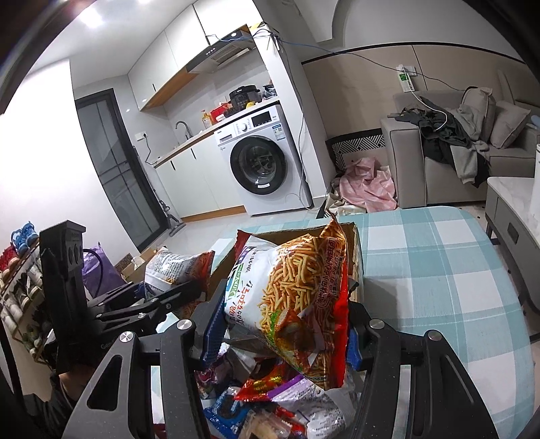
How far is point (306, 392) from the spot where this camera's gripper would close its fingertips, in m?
0.131

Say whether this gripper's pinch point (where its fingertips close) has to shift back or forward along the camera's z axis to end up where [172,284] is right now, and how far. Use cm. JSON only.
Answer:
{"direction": "forward", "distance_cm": 7.0}

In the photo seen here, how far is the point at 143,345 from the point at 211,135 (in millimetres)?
2325

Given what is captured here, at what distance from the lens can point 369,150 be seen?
2039mm

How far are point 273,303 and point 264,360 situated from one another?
0.743 ft

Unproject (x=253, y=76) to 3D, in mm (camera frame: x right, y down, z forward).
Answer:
(-323, -1974, 2038)

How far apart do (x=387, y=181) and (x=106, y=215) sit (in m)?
2.584

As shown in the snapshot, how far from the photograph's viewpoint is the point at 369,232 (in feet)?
1.523

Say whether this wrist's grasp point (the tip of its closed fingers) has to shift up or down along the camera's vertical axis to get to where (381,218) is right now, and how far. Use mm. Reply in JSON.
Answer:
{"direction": "up", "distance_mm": 75}

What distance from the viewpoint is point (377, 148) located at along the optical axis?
6.535 ft

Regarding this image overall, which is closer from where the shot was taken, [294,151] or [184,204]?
[294,151]

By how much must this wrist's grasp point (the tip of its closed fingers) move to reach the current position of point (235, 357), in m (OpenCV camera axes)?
(-0.075, 0.172, 0.169)

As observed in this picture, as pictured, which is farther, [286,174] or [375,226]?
[286,174]

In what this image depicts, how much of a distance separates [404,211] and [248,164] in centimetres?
167.7

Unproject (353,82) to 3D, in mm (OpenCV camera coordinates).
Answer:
(812, -1657, 1725)

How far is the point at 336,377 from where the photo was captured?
3.13 inches

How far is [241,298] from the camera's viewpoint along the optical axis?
0.310ft

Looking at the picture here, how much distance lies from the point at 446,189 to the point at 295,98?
4.328 feet

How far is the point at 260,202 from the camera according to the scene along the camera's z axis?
204.2cm

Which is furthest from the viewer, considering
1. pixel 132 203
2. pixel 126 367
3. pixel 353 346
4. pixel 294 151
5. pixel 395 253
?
pixel 132 203

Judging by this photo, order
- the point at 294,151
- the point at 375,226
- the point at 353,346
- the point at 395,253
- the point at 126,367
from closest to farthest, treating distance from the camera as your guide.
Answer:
the point at 126,367 → the point at 353,346 → the point at 395,253 → the point at 375,226 → the point at 294,151

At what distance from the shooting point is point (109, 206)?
1.422 m

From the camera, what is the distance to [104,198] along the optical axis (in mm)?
1366

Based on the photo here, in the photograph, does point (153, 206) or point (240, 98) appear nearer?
point (240, 98)

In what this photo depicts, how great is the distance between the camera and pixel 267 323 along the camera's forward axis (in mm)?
85

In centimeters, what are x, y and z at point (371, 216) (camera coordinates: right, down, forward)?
(24.6, -4.6, 51.6)

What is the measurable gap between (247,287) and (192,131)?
135.38 inches
